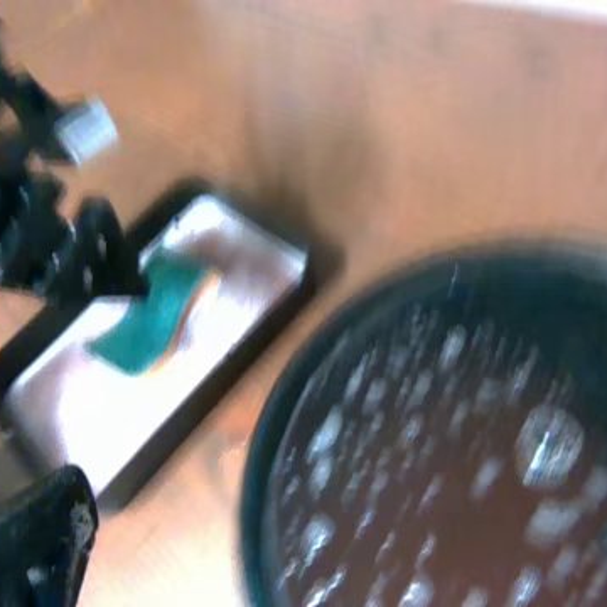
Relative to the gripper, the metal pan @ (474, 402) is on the right.
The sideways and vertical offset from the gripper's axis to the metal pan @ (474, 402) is 84 mm right and 144 mm down.
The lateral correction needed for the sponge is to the left.
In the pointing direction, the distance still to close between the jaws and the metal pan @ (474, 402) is 236 mm.
